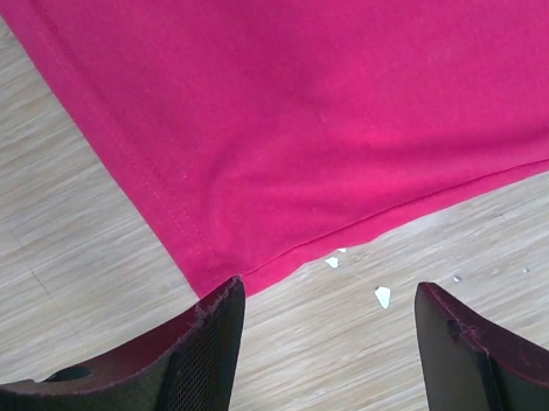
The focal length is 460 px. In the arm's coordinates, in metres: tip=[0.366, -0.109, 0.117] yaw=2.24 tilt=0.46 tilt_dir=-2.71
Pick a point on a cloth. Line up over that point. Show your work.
Cloth: at (286, 104)
Spot straight below the gripper: (311, 186)
Error right in the image ~ -0.011 m
Error up in the image ~ 0.043 m
Image right, in the arm's axes = (cos(yaw), sin(yaw)) = (cos(2.24), sin(2.24)) = (-0.620, 0.784)
Image up, in the arm's axes = (-sin(yaw), cos(yaw)) = (-0.784, -0.620)
Move = error right * image right + error up * image up = -0.011 * (-0.620, 0.784) + 0.043 * (-0.784, -0.620) = (-0.027, -0.035) m
Goal = tip + move = (0.366, -0.109) + (-0.027, -0.035) = (0.339, -0.144) m
Length of the move = sqrt((-0.027)**2 + (-0.035)**2) = 0.044 m
Lined up before the move (within 0.02 m)? 0.044 >= 0.02, so no
